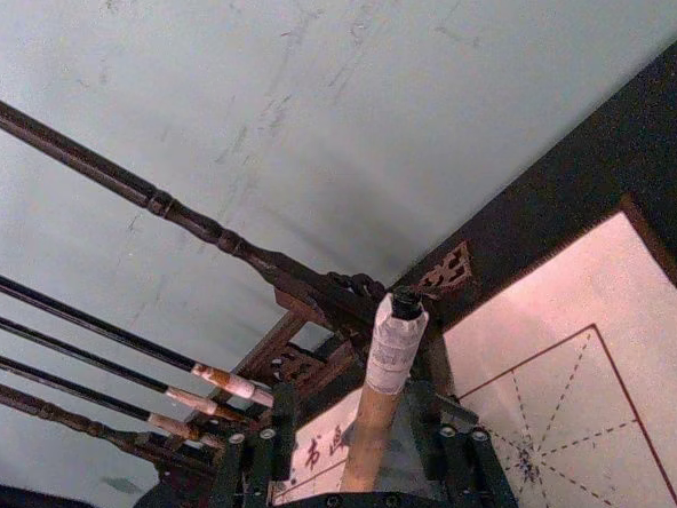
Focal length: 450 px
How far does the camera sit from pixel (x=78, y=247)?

41 centimeters

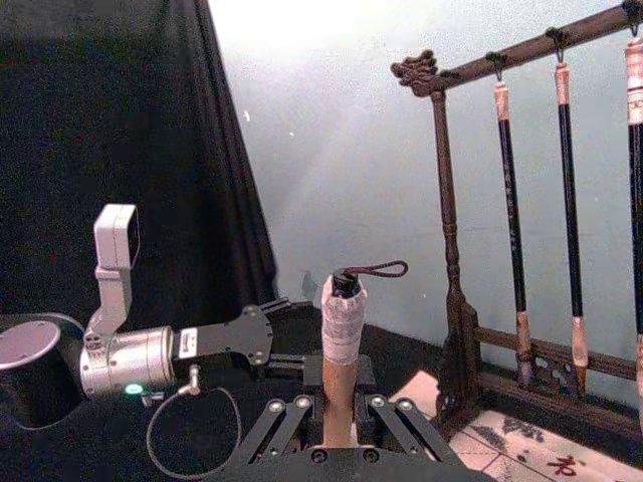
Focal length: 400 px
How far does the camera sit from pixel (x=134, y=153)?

87 centimeters

